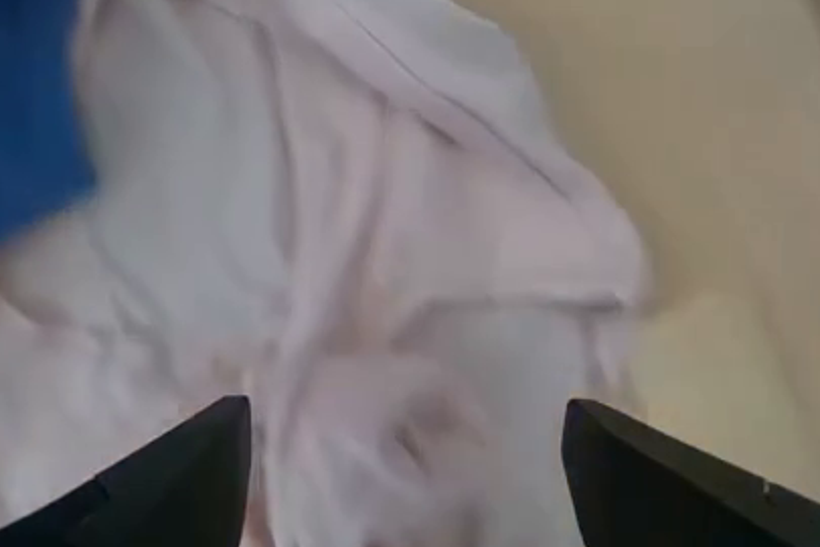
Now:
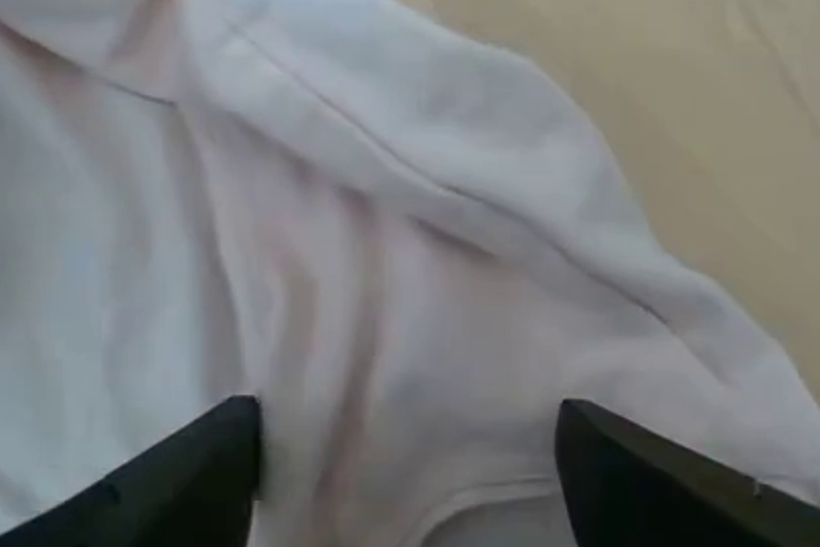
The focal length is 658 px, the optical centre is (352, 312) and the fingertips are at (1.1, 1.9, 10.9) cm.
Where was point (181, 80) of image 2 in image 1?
[272, 10]
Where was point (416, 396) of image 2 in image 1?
[417, 227]
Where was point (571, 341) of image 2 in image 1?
[506, 203]
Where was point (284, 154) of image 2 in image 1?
[335, 65]
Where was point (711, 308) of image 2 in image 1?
[589, 188]
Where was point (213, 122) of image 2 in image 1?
[291, 40]
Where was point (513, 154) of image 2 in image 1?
[481, 80]
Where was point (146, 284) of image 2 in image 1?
[235, 147]
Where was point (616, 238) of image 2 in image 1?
[532, 133]
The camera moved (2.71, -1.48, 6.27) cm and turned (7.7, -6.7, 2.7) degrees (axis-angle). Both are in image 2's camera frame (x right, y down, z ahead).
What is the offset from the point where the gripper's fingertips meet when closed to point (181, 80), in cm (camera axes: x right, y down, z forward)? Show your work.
In image 1: (272, 10)
Lens distortion: small
Corrected for the turn = (272, 10) rotated by (-7.7, 6.7, -2.7) degrees = (340, 115)
Shift in x = 340 - 181 = 159 px
Pixels from centre = 340 - 352 = -12 px
Depth = (focal length * move right - pixels from centre * move ahead) / shift = (658 * 2.71 - (-12) * 6.27) / 159 = (1783.18 - (-75.24)) / 159 = 1858.42 / 159 = 11.7 cm
Right of the camera = (x - centre x) * depth / focal length = (181 - 352) * 11.7 / 658 = -3.0 cm
Down from the camera = (y - centre y) * depth / focal length = (80 - 312) * 11.7 / 658 = -4.1 cm
From the fingertips = (right, down, depth) - fingertips = (-3.0, -4.1, 11.7) - (1.1, 1.9, 10.9) = (-4.1, -6.0, 0.8) cm
Between the fingers? no
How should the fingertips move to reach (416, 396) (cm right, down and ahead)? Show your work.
In image 1: (417, 227)
Lens distortion: small
Corrected for the turn = (417, 227) rotated by (-7.7, 6.7, -2.7) degrees = (493, 310)
Shift in y = 310 - 396 = -86 px
Pixels from centre = 310 - 312 = -2 px
Depth = (focal length * move down - pixels from centre * move ahead) / shift = (658 * (-1.48) - (-2) * 6.27) / (-86) = (-973.84 - (-12.54)) / (-86) = -961.3 / (-86) = 11.2 cm
Right of the camera = (x - centre x) * depth / focal length = (416 - 352) * 11.2 / 658 = 1.1 cm
Down from the camera = (y - centre y) * depth / focal length = (396 - 312) * 11.2 / 658 = 1.4 cm
From the fingertips = (right, down, depth) - fingertips = (1.1, 1.4, 11.2) - (1.1, 1.9, 10.9) = (0.0, -0.5, 0.3) cm
Between the fingers? yes
